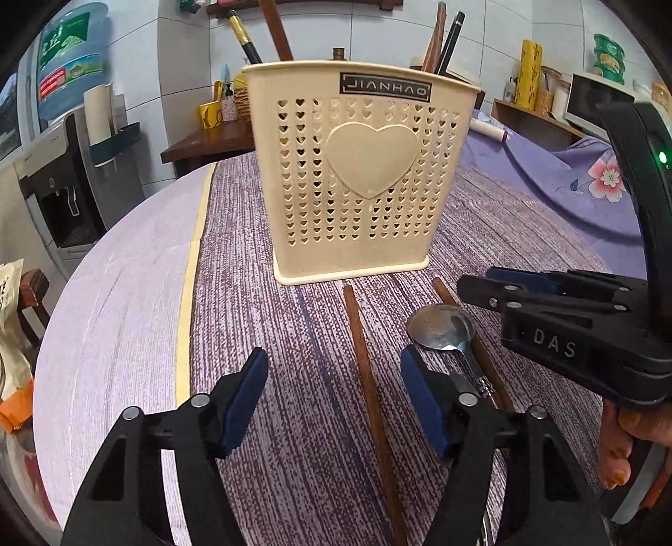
1. How much further from the lens than the spot at pixel (505, 417) is the spot at pixel (201, 260)?
15.3 centimeters.
2. quick q: the spot at pixel (308, 88) under 20 centimeters from the cam? Write 1 for yes and 0 for no.
1
3. How far off is the spot at pixel (235, 81) from whoever took this picture?
73.3 centimeters.
4. Distance of the spot at pixel (185, 408) from the lens?
6.5 centimeters.
5. Say how much deeper the spot at pixel (150, 376) sits than the spot at pixel (500, 418).
7.0 centimeters.
